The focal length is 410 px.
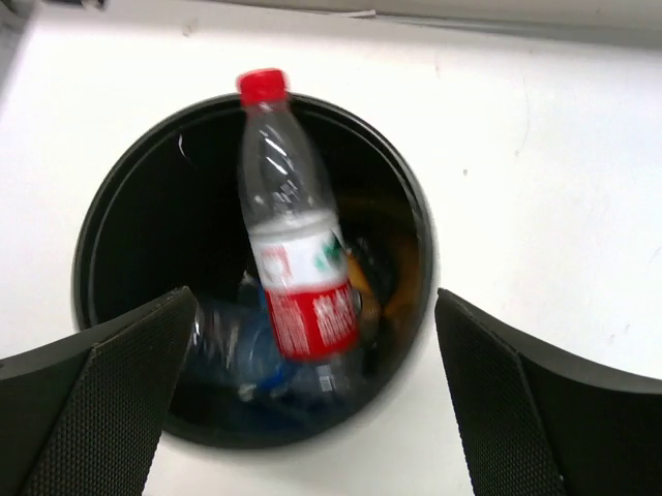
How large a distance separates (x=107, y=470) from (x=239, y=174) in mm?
206

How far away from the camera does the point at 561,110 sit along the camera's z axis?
0.541 m

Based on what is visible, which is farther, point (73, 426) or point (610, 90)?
point (610, 90)

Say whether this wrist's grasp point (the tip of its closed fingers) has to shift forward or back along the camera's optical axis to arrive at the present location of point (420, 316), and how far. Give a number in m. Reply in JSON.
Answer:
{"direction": "forward", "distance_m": 0.097}

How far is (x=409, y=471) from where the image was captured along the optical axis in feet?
1.529

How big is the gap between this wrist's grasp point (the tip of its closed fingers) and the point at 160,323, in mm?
53

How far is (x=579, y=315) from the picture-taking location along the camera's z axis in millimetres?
486

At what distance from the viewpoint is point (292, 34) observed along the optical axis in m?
0.603

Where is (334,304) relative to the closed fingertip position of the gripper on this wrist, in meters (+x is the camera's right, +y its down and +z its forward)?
(0.009, 0.017, 0.123)

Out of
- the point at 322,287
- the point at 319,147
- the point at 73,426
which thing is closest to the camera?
the point at 73,426

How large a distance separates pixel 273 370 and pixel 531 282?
13.70 inches

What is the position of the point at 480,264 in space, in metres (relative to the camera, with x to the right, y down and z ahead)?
(0.188, 0.012, 0.508)

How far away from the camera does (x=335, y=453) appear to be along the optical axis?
0.477 meters

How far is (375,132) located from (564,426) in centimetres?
22.3

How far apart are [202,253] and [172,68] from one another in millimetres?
381

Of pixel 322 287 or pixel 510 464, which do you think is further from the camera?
pixel 322 287

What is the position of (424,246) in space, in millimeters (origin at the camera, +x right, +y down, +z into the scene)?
(59, -5, 257)

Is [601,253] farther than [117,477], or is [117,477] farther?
[601,253]

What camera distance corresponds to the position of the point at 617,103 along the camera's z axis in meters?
0.537

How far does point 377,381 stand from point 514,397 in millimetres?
162

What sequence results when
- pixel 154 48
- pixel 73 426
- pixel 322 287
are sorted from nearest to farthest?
pixel 73 426 → pixel 322 287 → pixel 154 48

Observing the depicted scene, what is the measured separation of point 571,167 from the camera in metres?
0.524

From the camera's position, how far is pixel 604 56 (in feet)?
1.814

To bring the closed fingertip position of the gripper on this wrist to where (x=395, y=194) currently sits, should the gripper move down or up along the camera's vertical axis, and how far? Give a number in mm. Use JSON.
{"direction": "up", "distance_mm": 60}

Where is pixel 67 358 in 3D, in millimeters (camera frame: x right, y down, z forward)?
(-56, 22, 85)

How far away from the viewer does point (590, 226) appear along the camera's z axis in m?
0.507

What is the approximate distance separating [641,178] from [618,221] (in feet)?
0.224
